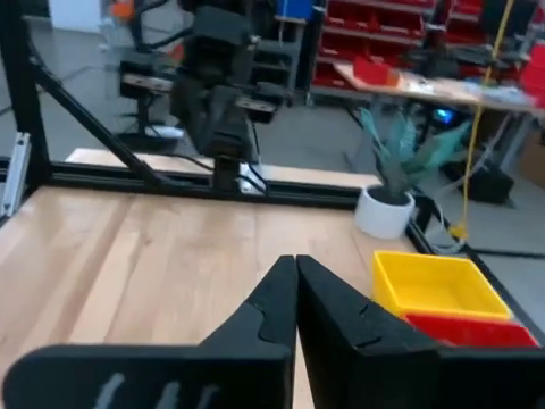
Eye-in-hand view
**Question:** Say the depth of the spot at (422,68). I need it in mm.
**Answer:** around 2729 mm

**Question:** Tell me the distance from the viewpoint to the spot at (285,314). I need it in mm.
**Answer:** around 69 mm

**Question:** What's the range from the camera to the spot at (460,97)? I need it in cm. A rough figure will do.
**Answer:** around 233 cm

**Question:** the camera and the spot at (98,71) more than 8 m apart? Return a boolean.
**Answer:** false

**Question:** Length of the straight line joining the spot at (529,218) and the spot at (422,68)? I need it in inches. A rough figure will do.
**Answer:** around 52 in

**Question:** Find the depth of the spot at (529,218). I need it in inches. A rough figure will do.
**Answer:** around 106 in

